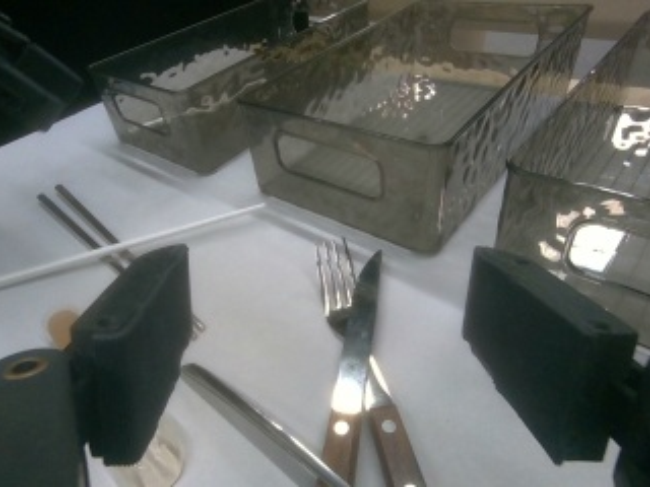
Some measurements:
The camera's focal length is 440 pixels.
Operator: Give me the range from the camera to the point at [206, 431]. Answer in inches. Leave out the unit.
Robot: 7.8
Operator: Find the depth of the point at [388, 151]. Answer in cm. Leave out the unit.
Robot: 24.1
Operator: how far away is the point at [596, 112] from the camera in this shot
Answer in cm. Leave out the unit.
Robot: 32.2
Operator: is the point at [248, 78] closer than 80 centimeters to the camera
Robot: yes
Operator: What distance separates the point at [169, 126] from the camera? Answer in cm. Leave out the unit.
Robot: 36.0
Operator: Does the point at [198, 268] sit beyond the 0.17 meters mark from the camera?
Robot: yes
